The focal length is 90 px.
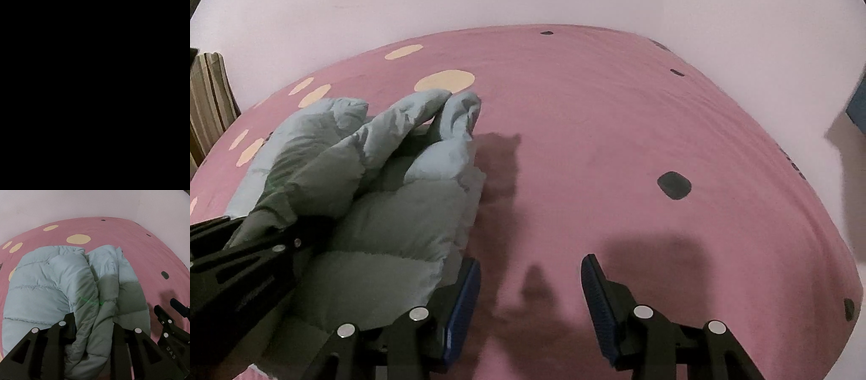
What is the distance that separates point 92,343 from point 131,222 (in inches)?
35.90

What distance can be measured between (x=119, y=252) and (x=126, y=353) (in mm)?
181

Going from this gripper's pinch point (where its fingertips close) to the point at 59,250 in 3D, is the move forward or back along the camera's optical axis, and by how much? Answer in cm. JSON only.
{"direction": "forward", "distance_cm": 3.2}

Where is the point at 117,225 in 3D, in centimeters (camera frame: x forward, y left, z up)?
(49.2, -15.8, 39.6)

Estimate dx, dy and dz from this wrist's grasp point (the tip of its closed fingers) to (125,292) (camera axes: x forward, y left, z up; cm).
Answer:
(0.5, -5.9, 2.5)

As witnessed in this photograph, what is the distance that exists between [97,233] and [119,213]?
494mm

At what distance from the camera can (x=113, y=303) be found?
0.301ft

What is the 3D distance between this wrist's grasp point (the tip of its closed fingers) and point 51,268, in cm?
8.8

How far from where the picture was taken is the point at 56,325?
0.069m

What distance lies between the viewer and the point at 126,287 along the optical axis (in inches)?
5.47

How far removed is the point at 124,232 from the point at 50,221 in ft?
1.800

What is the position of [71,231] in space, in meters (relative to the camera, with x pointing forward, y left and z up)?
(0.398, 0.119, 0.282)

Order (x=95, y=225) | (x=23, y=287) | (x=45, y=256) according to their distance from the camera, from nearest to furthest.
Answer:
1. (x=23, y=287)
2. (x=45, y=256)
3. (x=95, y=225)

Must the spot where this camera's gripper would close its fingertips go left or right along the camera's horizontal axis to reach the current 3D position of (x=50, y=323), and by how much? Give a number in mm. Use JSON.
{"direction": "left", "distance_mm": 43}

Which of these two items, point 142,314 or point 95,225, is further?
point 95,225

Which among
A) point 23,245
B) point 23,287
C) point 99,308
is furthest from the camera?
point 23,245

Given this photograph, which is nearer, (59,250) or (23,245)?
(59,250)

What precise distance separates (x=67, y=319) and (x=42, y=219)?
2.506 ft

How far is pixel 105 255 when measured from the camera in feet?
0.506

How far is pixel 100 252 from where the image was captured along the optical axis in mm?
168

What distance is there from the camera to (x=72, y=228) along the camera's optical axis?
0.421m

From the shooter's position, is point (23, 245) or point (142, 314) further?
point (23, 245)

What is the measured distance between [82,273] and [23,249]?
0.441 m

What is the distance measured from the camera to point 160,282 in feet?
0.778

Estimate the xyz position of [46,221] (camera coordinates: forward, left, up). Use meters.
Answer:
(0.496, 0.364, 0.501)

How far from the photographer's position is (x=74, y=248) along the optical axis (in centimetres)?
16.7

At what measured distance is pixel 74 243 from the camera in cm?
32.4
